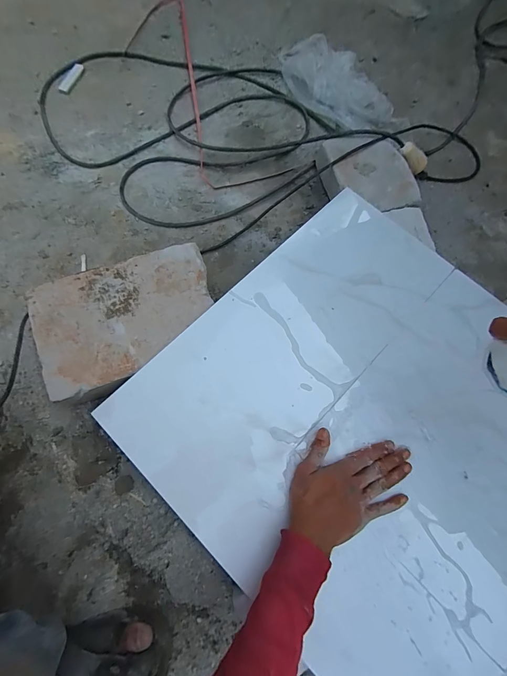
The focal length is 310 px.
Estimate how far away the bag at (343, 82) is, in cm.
75.1
